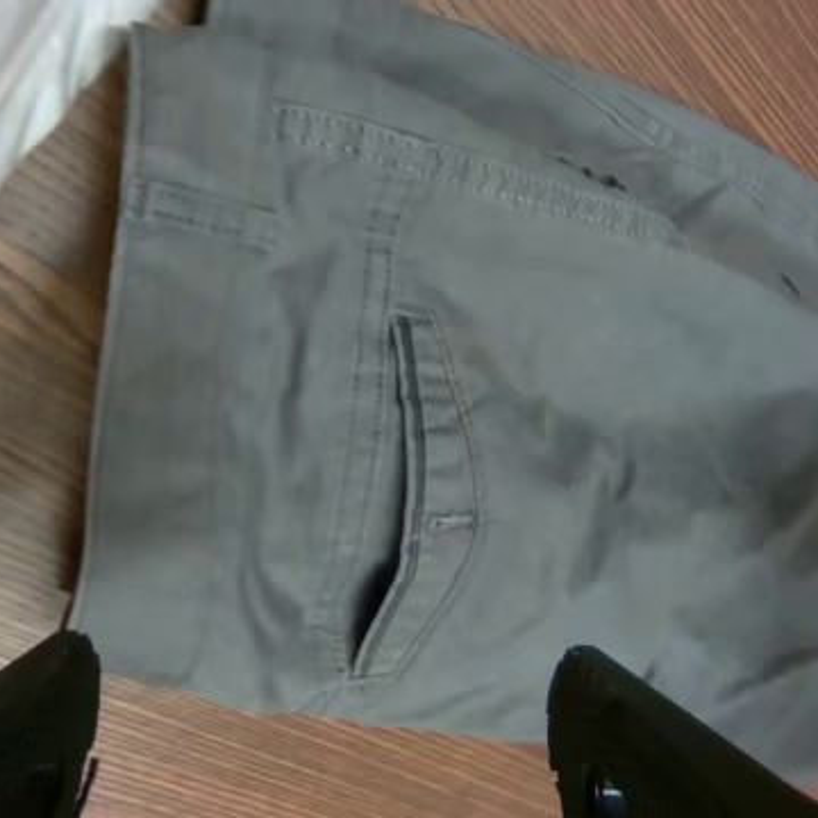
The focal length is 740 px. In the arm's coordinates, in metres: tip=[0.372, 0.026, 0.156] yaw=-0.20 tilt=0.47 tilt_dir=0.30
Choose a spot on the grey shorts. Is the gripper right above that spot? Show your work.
Grey shorts: pixel (546, 385)
Going straight down, the gripper lands at: (150, 438)
Offset right in the image ≈ 0.150 m
Offset up in the image ≈ 0.000 m
Image right, in the arm's axes = (cos(yaw), sin(yaw)) = (cos(-0.20), sin(-0.20)) = (0.980, -0.199)
Image up, in the arm's axes = (-sin(yaw), cos(yaw)) = (0.199, 0.980)
Move = offset right * image right + offset up * image up = 0.150 * (0.980, -0.199) + 0.000 * (0.199, 0.980) = (0.147, -0.030) m
New position = tip + move = (0.372, 0.026) + (0.147, -0.030) = (0.519, -0.004) m
Distance to move = sqrt(0.147^2 + (-0.030)^2) = 0.150 m
Lined up (within 0.02 m)? 0.150 >= 0.02, so no
